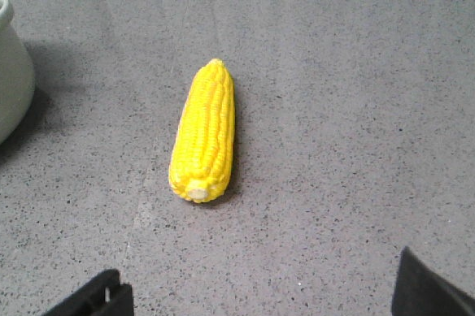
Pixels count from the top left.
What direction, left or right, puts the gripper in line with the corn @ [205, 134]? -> The corn @ [205, 134]? left.
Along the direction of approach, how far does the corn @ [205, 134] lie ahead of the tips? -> Approximately 226 millimeters.
